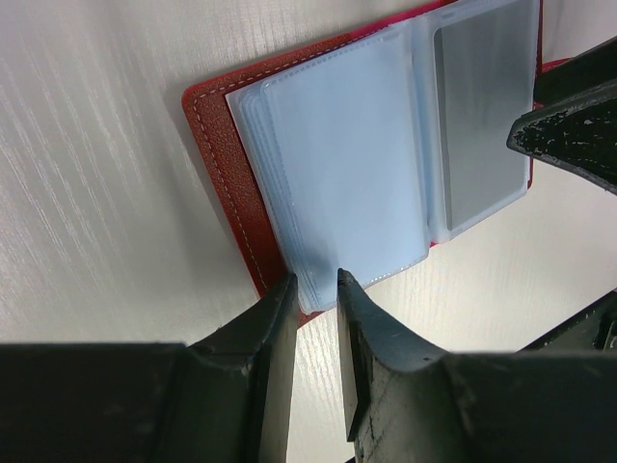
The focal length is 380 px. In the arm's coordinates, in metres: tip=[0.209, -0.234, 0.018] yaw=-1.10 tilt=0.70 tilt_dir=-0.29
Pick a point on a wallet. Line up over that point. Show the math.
Wallet: pixel (354, 151)
Where the gripper would land: (313, 278)
Error right in the picture ≈ 0.016 m
Error up in the picture ≈ 0.049 m
Picture right, in the arm's axes = (cos(yaw), sin(yaw)) = (cos(-1.10), sin(-1.10)) = (0.454, -0.891)
Picture up, in the arm's axes = (-sin(yaw), cos(yaw)) = (0.891, 0.454)
Move = error right × picture right + error up × picture up = 0.016 × (0.454, -0.891) + 0.049 × (0.891, 0.454) = (0.051, 0.008) m
New position = tip + move = (0.209, -0.234) + (0.051, 0.008) = (0.260, -0.226) m
Length of the move = √(0.051² + 0.008²) = 0.052 m
Lined up already (within 0.02 m)? 0.052 ≥ 0.02, so no
